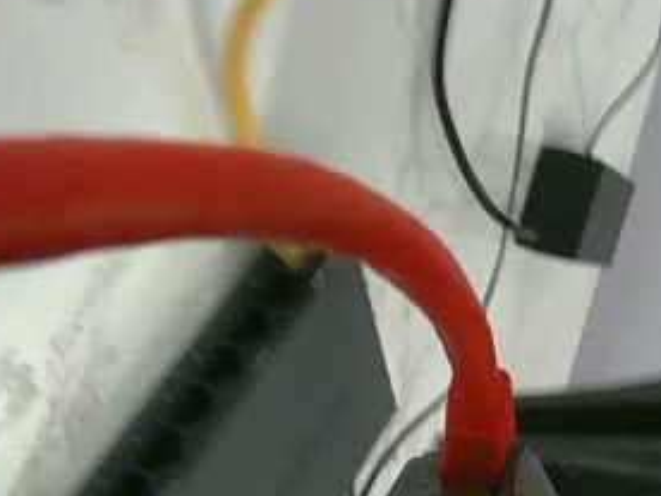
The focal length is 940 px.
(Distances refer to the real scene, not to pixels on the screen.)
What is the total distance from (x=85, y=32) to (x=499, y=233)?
0.32m

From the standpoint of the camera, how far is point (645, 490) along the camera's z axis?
191 mm

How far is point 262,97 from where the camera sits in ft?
0.90

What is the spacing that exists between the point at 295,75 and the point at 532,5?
0.637ft

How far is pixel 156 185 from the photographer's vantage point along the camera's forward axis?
0.07 m

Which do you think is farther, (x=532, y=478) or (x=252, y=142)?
(x=252, y=142)

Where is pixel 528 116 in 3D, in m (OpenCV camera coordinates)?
(0.101, -0.067, 0.479)

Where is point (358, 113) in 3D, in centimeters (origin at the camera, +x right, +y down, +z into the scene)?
(1.0, -4.5, 32.5)

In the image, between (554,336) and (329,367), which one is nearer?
(329,367)

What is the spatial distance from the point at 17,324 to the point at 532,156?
13.50 inches

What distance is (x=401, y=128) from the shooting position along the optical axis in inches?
14.02

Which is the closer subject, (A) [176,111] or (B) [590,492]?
(B) [590,492]

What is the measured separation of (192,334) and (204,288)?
0.01 meters

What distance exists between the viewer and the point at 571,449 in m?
0.20

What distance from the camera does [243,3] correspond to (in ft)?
0.83

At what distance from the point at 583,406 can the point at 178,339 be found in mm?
117

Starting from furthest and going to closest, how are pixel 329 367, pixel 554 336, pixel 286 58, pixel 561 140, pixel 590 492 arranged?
pixel 554 336
pixel 561 140
pixel 329 367
pixel 286 58
pixel 590 492

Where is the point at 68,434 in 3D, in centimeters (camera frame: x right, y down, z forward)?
(-6.4, 4.7, 24.2)

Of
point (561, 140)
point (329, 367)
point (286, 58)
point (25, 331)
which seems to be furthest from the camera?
point (561, 140)

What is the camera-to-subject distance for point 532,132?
0.49m

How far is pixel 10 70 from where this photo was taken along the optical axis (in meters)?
0.20

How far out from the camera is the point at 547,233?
1.666ft

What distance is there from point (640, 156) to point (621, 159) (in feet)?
0.32
